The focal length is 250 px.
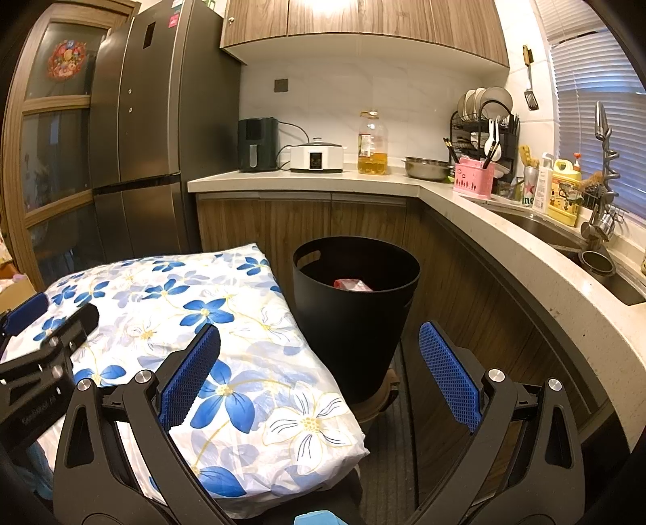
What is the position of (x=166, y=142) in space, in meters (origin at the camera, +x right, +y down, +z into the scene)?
(-0.614, -0.457, 0.768)

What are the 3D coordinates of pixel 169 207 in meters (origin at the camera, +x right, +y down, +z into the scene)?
(-0.630, -0.208, 0.881)

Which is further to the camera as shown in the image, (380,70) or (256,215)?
(380,70)

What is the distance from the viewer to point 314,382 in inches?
10.30

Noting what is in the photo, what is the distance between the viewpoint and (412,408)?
2.460ft

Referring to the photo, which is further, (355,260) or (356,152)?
(356,152)

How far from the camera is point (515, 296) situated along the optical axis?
0.295 metres

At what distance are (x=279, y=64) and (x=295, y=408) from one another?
1.653 m

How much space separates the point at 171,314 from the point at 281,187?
0.679 m

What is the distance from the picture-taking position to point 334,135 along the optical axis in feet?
4.307

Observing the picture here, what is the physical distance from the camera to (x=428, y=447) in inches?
19.15

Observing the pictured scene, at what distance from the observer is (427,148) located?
126.8 centimetres

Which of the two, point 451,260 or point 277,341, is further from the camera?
point 451,260

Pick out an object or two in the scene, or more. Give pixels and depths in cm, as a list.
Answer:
- dish rack (483, 133): 84.9 cm
- black trash bin (355, 315): 33.6 cm
- curved counter (525, 250): 24.9 cm
- oil bottle (372, 143): 111.2 cm
- cooker (317, 156): 107.7 cm
- pink caddy (473, 178): 71.0 cm

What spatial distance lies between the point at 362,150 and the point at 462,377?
122.5cm

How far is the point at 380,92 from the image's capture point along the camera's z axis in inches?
46.37

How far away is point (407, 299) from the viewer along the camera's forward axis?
36.2 cm

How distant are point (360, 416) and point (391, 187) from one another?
754 millimetres
